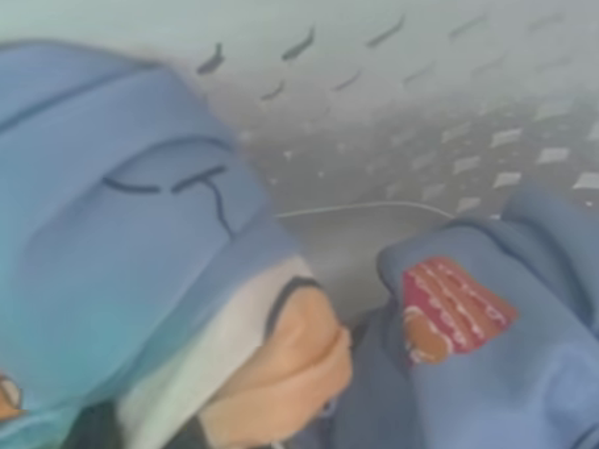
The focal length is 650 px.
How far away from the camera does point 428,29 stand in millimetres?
117

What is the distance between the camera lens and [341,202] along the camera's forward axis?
0.166 metres

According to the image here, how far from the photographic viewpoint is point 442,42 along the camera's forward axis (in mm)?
121

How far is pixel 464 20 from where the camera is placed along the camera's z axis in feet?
0.381

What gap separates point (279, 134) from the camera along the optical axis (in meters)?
0.136

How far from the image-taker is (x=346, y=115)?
0.446 feet

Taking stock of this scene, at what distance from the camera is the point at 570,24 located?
0.121 metres

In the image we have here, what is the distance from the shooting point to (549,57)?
0.129m
